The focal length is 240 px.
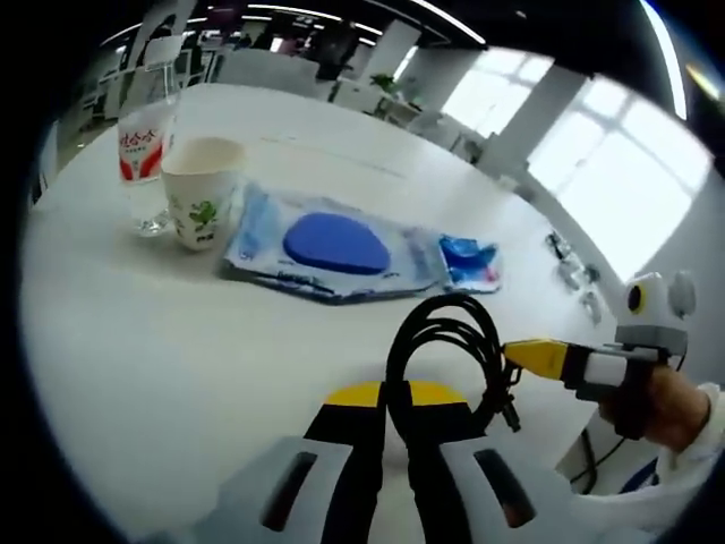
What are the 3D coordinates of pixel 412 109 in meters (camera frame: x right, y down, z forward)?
(0.333, -2.185, 2.525)

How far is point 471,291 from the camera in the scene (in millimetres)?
311

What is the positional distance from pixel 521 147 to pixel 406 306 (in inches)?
118.56

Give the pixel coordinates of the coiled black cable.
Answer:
(445, 336)

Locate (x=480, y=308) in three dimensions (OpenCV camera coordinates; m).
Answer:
(0.071, 0.022, 0.173)

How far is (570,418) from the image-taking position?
0.801ft

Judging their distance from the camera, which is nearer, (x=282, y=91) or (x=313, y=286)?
(x=313, y=286)

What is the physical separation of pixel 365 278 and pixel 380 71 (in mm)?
5553

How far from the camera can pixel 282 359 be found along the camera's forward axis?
151 mm

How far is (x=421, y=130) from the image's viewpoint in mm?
2567

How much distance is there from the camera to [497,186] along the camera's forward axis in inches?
42.82

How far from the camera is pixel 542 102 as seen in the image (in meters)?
1.857

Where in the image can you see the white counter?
(147, 340)

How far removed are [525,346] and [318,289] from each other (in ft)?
0.550

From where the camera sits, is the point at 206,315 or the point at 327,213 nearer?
the point at 206,315

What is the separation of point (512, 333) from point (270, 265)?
1.023ft

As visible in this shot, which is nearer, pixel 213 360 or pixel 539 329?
pixel 213 360

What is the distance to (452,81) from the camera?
3.246m

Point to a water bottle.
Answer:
(144, 153)

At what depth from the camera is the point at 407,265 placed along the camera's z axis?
266 mm
